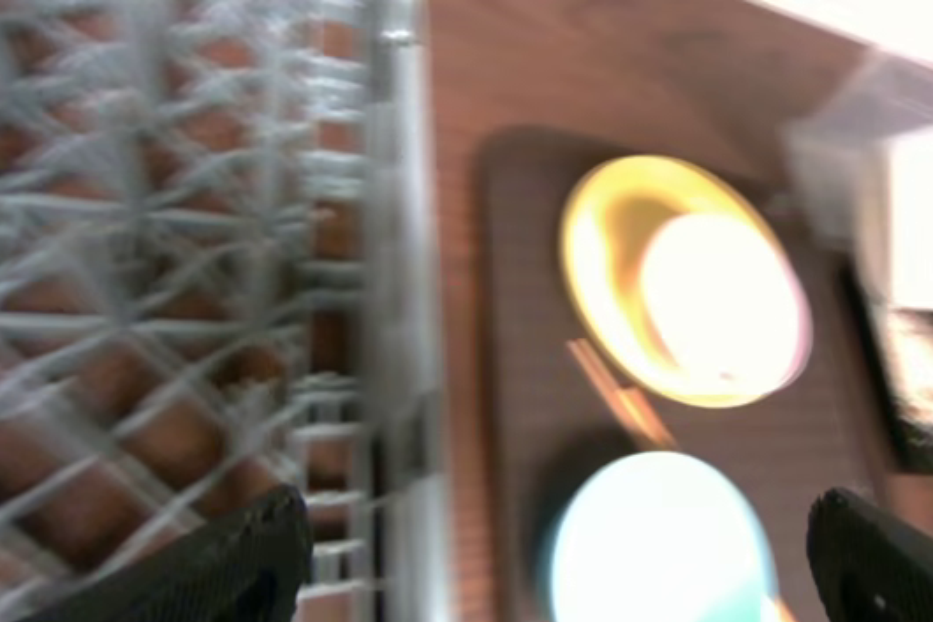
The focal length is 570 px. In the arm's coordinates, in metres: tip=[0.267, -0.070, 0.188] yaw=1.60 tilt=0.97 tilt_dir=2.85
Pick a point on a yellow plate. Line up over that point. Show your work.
Yellow plate: at (641, 191)
Going straight down, the gripper lands at: (413, 551)
Gap right in the picture ≈ 0.153 m
Gap up in the picture ≈ 0.246 m
Picture right, in the arm's axes = (cos(yaw), sin(yaw)) = (cos(1.60), sin(1.60)) = (-0.029, 1.000)
Picture up, in the arm's axes = (-sin(yaw), cos(yaw)) = (-1.000, -0.029)
Move = gap right · picture right + gap up · picture up = 0.153 · (-0.029, 1.000) + 0.246 · (-1.000, -0.029) = (-0.250, 0.146) m
Goal = tip + move = (0.267, -0.070) + (-0.250, 0.146) = (0.017, 0.076) m
Length of the move = √((-0.250)² + 0.146²) = 0.290 m
Lined up before moving (within 0.02 m)? 0.290 ≥ 0.02, so no
